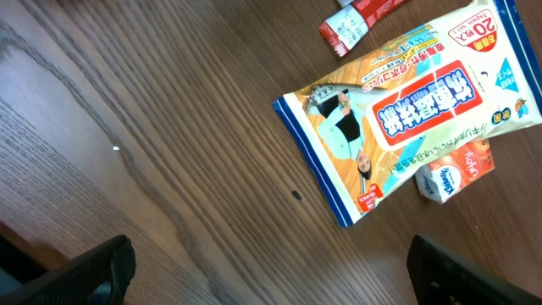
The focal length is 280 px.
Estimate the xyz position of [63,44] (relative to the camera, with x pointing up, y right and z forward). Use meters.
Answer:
(0.084, -0.160, 0.209)

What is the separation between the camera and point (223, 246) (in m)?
0.268

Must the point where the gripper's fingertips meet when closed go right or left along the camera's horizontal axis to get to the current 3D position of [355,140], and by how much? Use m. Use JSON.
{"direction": "right", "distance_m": 0.075}

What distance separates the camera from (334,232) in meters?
0.288

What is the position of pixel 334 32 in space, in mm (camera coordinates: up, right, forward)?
(106, 55, 240)

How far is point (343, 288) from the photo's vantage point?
305 mm

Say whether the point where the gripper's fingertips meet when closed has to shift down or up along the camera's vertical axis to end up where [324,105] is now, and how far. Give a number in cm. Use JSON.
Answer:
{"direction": "up", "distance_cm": 7.4}

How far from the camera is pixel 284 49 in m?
0.241

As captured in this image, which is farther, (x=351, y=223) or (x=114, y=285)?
(x=351, y=223)

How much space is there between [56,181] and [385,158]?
0.939 feet

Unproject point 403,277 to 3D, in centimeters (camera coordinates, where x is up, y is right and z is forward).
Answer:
(-14.5, 15.4, 31.8)

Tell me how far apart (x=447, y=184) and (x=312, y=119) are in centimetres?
15.0

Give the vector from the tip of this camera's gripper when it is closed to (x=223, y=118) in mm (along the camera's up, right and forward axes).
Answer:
(65, -42, 148)

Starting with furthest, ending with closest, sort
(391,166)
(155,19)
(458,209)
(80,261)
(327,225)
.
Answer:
(458,209)
(327,225)
(391,166)
(155,19)
(80,261)

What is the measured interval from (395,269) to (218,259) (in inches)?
7.98

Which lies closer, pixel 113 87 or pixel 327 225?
pixel 113 87

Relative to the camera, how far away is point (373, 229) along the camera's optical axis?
29.7 centimetres

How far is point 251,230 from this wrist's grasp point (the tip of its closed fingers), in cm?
18.1

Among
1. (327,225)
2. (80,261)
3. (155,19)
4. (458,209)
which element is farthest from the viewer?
(458,209)

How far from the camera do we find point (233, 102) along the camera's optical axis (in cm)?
24.2

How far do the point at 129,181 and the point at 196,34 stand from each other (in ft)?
0.453

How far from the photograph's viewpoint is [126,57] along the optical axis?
0.219m

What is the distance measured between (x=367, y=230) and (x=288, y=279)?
100 millimetres

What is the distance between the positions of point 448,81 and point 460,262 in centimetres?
20.8

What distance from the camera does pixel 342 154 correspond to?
0.791 ft

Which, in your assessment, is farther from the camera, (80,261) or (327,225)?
(327,225)

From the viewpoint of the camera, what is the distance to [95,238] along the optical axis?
243 mm
